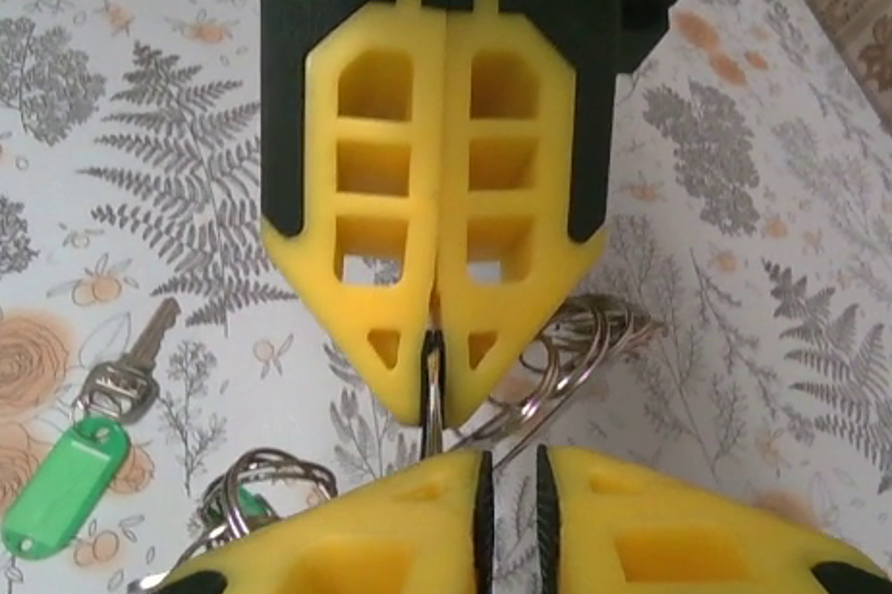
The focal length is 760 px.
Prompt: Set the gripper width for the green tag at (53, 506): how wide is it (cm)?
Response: about 2.3 centimeters

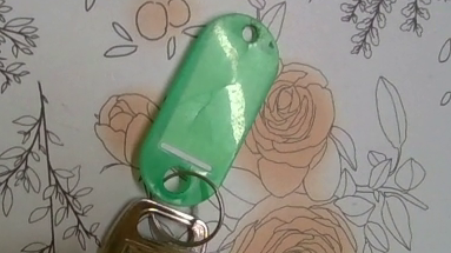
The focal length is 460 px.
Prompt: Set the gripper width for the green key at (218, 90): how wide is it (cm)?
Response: about 2.2 centimeters

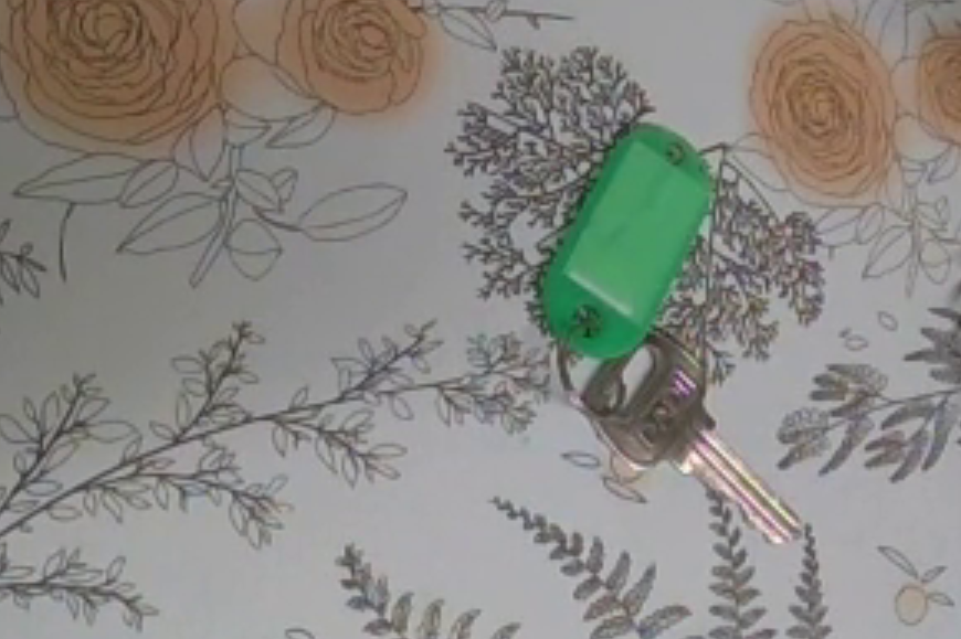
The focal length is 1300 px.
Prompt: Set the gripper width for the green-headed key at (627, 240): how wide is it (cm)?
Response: about 2.2 centimeters

